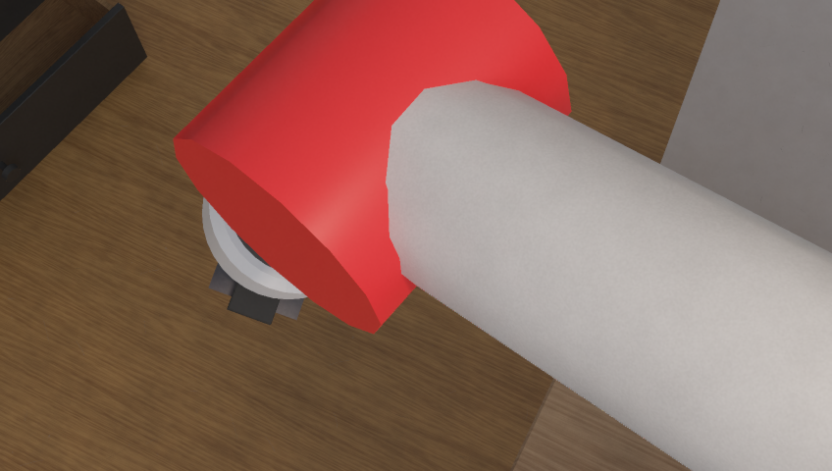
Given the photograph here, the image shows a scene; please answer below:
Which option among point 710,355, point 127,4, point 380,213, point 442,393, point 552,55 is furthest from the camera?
point 127,4

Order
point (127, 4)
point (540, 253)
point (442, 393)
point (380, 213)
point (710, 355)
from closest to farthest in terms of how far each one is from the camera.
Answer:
point (710, 355) → point (540, 253) → point (380, 213) → point (442, 393) → point (127, 4)

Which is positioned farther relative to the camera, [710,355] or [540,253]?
[540,253]

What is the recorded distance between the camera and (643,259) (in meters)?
0.280

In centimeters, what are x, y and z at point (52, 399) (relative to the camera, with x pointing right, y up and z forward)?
(-50.2, -22.7, 162.5)

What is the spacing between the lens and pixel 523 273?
29.5 cm

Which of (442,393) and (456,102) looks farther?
(442,393)

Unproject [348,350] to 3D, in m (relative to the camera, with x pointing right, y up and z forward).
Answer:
(-0.094, -0.161, 1.639)

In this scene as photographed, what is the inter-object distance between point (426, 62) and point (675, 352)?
109 millimetres

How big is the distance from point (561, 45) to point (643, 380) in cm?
157.9

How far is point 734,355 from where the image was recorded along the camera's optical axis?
26.4cm

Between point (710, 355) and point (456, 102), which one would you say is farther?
point (456, 102)

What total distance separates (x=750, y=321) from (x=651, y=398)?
0.030 metres

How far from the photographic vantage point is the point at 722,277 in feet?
0.893

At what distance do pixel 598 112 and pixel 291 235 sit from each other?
1480mm

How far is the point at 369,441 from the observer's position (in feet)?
5.215

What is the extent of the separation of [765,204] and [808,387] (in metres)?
0.982

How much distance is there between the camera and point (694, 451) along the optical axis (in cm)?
27.7

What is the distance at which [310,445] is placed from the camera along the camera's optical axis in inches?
62.58

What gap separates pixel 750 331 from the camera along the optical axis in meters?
0.263

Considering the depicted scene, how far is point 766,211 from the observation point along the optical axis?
1207 mm

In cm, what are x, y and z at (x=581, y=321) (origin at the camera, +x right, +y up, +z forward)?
(4.0, -2.1, 28.6)

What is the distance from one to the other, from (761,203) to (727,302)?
97.2cm
